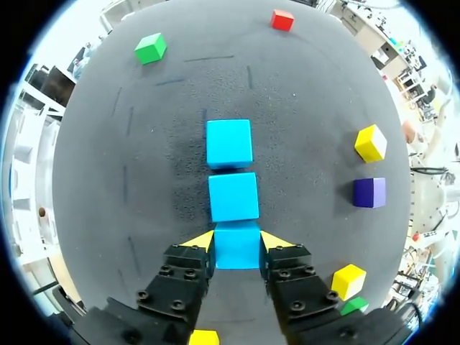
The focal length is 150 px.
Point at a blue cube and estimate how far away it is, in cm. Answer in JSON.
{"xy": [228, 141], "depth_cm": 9.7}
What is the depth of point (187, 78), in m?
0.13
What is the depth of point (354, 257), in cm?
12.4
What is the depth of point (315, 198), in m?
0.13
